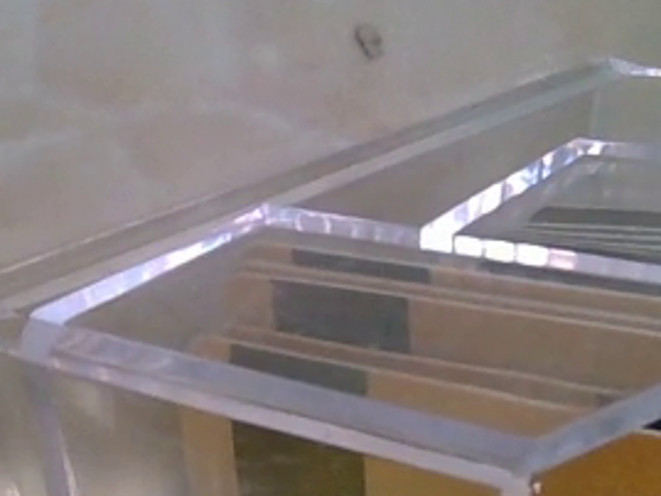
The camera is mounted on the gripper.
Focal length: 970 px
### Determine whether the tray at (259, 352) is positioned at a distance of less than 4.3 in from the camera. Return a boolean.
true

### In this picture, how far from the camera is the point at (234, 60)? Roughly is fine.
4 in

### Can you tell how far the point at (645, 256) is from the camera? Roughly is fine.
3 in

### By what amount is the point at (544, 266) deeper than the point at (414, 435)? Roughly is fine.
1 in

